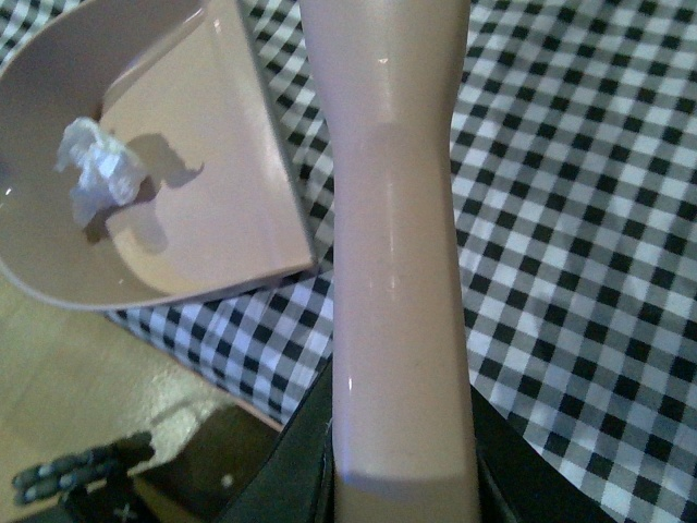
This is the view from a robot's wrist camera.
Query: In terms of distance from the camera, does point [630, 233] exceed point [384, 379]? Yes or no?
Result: yes
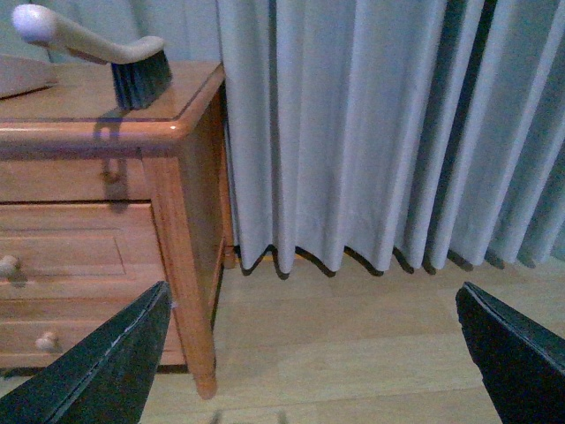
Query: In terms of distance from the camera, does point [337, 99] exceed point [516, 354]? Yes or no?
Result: yes
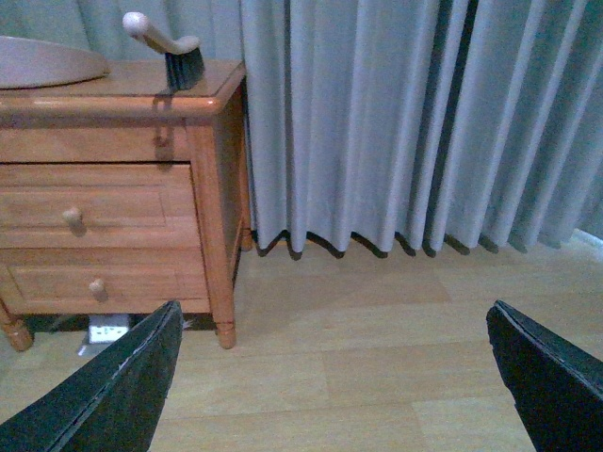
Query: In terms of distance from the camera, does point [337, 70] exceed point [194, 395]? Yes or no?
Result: yes
